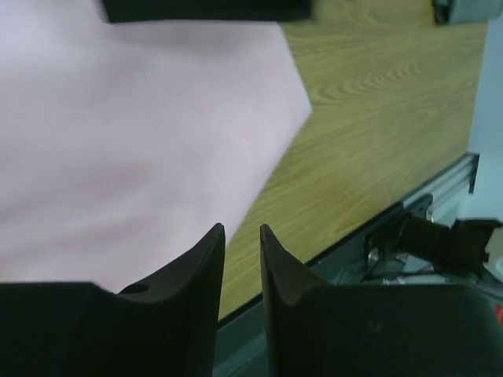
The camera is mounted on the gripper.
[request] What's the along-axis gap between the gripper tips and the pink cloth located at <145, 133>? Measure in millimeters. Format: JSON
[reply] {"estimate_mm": 59}
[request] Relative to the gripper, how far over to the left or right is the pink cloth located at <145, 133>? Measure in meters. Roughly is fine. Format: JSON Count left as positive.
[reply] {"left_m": 0.06}
